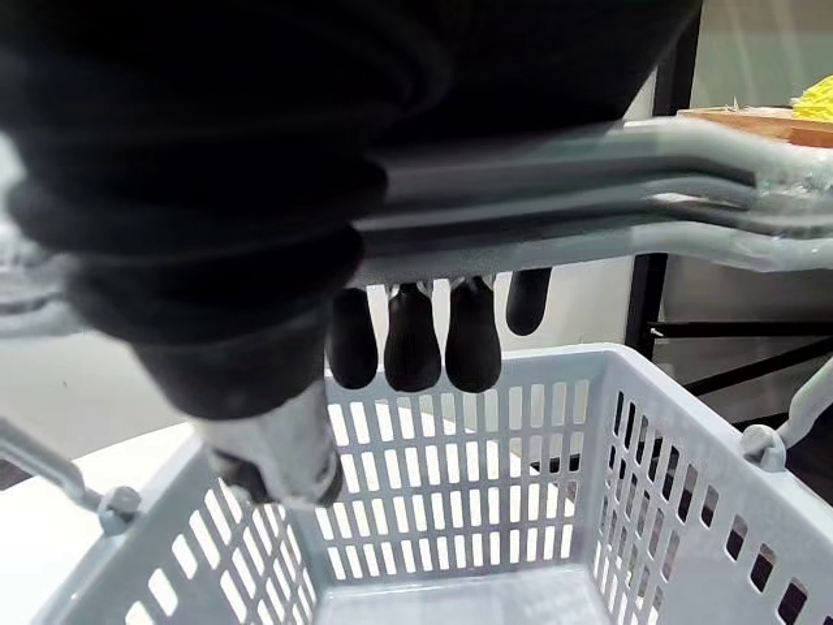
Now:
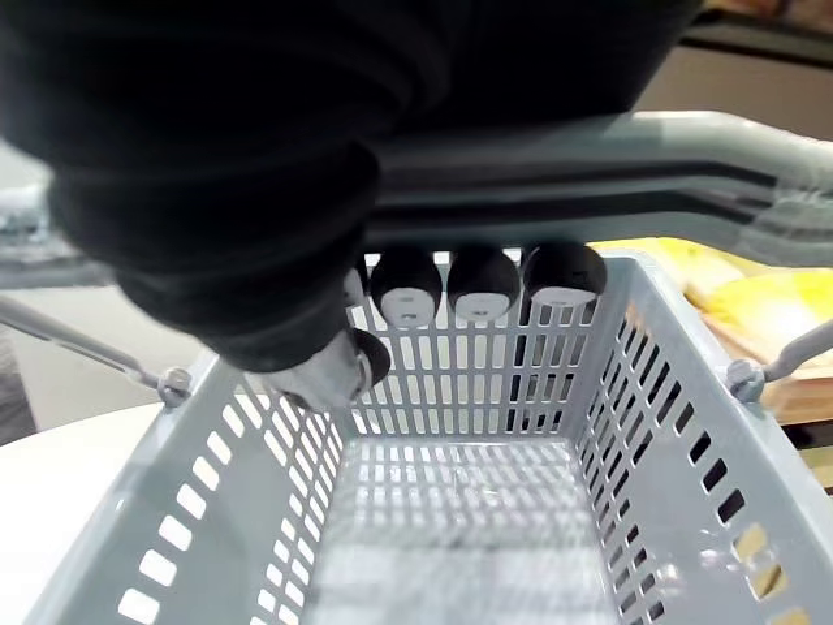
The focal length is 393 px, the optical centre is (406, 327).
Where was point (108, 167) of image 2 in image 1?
on the gripper
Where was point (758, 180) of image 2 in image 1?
on the gripper
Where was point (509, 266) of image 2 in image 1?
moved
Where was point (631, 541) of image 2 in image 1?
out of view
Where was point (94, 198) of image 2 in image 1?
on the gripper
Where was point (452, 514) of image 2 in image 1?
out of view
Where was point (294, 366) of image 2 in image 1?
on the gripper
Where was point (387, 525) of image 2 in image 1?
out of view
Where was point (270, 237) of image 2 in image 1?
on the gripper
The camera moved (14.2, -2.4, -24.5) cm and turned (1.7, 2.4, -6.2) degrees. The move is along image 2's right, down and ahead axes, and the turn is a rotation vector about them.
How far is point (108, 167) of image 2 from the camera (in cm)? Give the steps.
In image 1: it moves with the camera, so can't triangulate
Depth by eye ≈ 4.4 cm
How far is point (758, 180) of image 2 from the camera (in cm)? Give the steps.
In image 1: it moves with the camera, so can't triangulate
Depth by eye ≈ 6.2 cm
